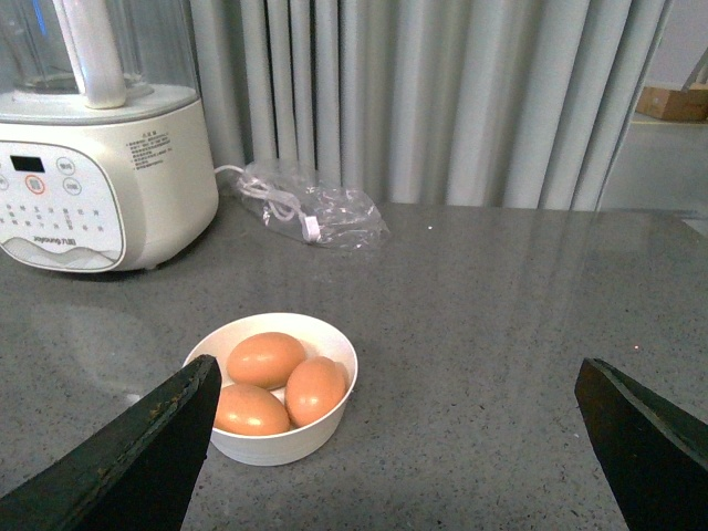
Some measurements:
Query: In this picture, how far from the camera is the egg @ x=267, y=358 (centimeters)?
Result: 31.5cm from the camera.
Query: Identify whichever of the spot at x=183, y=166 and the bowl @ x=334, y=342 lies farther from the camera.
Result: the spot at x=183, y=166
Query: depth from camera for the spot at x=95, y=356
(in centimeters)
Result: Around 37.3cm.
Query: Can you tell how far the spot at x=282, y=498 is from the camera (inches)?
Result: Depth: 10.5in.
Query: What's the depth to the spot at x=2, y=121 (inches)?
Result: It's about 14.8in away.
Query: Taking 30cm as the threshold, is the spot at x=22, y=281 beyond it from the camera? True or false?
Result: true
